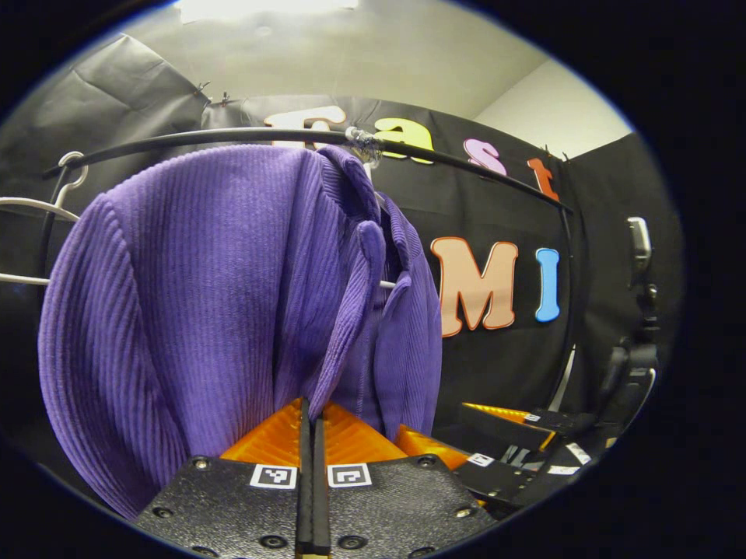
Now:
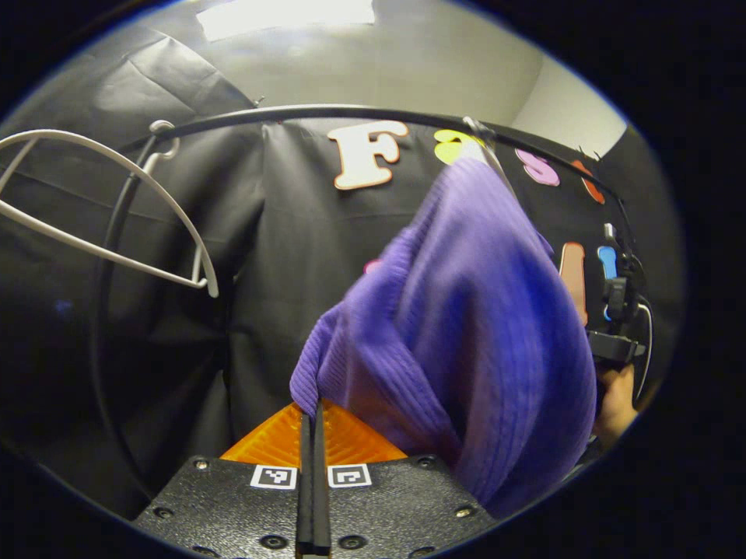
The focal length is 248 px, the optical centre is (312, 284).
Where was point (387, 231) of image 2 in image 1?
hidden
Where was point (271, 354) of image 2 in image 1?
hidden
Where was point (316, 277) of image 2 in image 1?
hidden
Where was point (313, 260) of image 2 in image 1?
hidden
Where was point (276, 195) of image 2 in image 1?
hidden
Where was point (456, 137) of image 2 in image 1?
[398, 125]
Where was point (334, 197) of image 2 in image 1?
hidden
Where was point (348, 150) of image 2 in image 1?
hidden
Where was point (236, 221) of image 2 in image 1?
hidden
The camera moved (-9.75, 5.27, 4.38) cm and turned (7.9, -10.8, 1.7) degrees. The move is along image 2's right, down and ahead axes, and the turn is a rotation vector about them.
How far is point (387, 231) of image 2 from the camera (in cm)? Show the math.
Match in image 1: hidden, so can't triangulate
Estimated depth: about 57.7 cm
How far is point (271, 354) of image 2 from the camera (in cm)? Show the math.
Match in image 1: hidden, so can't triangulate
Estimated depth: about 53.0 cm
